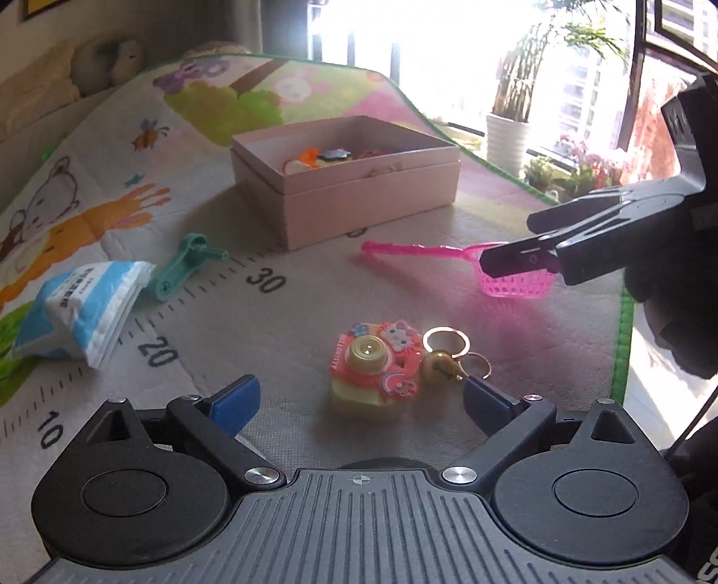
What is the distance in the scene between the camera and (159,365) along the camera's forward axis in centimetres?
18.6

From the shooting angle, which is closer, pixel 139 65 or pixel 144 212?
pixel 144 212

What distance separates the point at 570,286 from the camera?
24.8 cm

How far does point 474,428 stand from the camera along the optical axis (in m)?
0.159

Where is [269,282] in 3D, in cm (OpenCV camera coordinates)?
(-7.0, -1.1, 25.4)

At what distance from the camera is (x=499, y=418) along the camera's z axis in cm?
10.7

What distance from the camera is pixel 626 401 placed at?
0.506 ft

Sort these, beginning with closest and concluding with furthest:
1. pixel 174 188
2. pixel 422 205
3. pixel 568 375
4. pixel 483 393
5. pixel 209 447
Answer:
pixel 209 447 < pixel 483 393 < pixel 568 375 < pixel 422 205 < pixel 174 188

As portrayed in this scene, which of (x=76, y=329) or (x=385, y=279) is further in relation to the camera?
(x=385, y=279)

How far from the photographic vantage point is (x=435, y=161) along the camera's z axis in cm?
31.4

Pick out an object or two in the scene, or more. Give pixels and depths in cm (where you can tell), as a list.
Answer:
- mat (292, 315): 22.6 cm
- blue-white packet (85, 310): 16.9 cm
- net (516, 285)

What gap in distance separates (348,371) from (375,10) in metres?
3.448

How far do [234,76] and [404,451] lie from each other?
0.700m

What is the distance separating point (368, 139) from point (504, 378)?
15.36 inches

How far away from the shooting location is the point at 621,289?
9.27 inches

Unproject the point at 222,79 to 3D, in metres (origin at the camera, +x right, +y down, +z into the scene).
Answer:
(-0.276, -0.434, 0.529)

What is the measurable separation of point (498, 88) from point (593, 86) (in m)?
0.632

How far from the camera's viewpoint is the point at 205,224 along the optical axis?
32.7 centimetres
